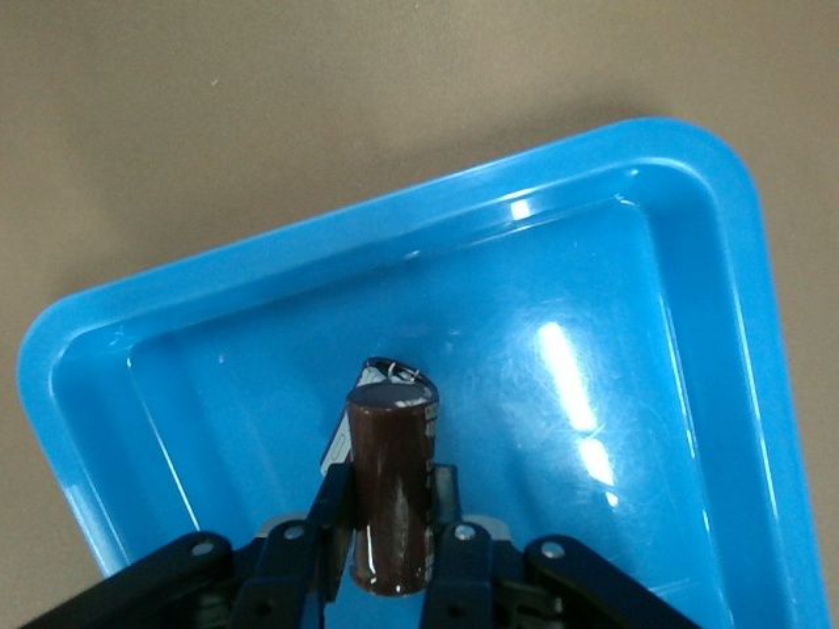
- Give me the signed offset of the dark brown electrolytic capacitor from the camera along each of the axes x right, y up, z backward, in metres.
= -0.009, -0.026, -0.142
